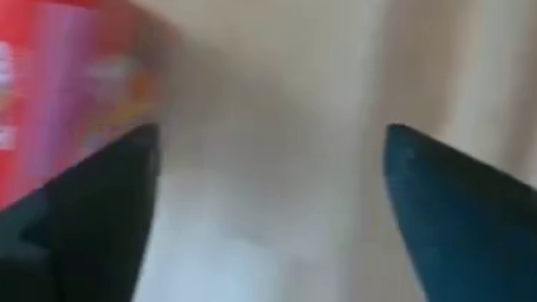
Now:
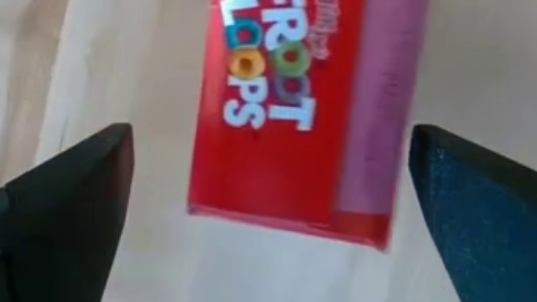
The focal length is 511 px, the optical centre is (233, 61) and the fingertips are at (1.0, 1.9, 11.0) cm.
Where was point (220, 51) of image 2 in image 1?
out of view
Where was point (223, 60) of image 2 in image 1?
out of view
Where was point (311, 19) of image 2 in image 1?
[15, 69]
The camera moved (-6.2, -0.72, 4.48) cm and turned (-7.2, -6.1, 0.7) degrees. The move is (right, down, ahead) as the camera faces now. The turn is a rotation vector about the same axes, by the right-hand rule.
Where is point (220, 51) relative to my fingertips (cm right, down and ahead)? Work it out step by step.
Match in image 1: out of view, so can't triangulate
Depth ≈ 10.0 cm
Right of the camera = (x − centre x) × depth / focal length = (220 − 233) × 10.0 / 511 = -0.3 cm
Down from the camera = (y − centre y) × depth / focal length = (51 − 61) × 10.0 / 511 = -0.2 cm
Offset = (right, down, depth) − fingertips = (-0.3, -0.2, 10.0) − (1.0, 1.9, 11.0) = (-1.3, -2.1, -1.0) cm
Between the fingers? no
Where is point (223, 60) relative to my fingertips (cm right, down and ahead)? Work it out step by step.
Match in image 1: out of view, so can't triangulate
Depth ≈ 10.0 cm
Right of the camera = (x − centre x) × depth / focal length = (223 − 233) × 10.0 / 511 = -0.2 cm
Down from the camera = (y − centre y) × depth / focal length = (60 − 61) × 10.0 / 511 = 0.0 cm
Offset = (right, down, depth) − fingertips = (-0.2, 0.0, 10.0) − (1.0, 1.9, 11.0) = (-1.2, -1.9, -1.0) cm
Between the fingers? no
